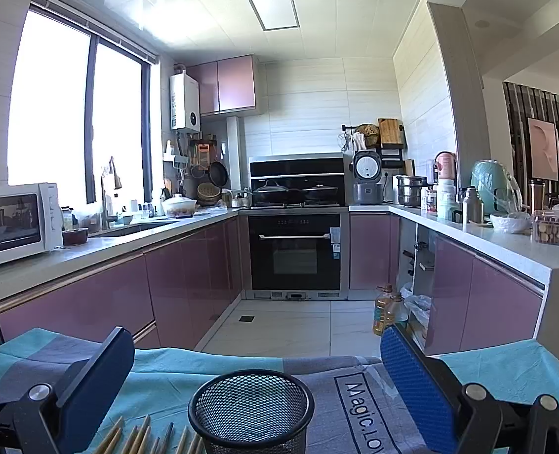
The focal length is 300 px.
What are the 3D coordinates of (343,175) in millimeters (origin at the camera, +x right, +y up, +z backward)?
(588, 474, -2723)

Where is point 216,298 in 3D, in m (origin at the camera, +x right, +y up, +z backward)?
(-0.434, -0.494, -2.036)

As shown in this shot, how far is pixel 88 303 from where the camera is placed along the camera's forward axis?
805mm

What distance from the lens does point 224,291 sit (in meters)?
2.20

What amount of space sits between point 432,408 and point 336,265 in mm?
2438

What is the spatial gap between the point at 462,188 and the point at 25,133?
2.48 m

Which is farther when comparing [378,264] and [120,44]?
[378,264]

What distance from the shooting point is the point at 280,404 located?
0.20m

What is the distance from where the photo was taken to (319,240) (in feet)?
8.04

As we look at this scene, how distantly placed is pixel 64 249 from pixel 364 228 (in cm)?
207.0

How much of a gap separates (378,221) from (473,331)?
61.46 inches

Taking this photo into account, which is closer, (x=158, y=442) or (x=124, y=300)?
(x=158, y=442)

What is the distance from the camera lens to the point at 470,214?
1.17 metres

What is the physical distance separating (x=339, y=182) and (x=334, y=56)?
1.31m

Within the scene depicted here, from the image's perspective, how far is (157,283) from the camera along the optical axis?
1.26 meters

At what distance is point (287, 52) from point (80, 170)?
2.14 meters

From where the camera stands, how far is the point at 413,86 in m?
2.20

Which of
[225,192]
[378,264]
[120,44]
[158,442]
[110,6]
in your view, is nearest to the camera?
[158,442]

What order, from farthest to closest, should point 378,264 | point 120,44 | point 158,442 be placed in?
1. point 378,264
2. point 120,44
3. point 158,442

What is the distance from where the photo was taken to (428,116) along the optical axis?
1.97 metres

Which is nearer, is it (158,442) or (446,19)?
(158,442)

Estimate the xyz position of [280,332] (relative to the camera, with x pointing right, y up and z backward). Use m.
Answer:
(0.015, -0.720, -1.986)

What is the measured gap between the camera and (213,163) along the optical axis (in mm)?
2951
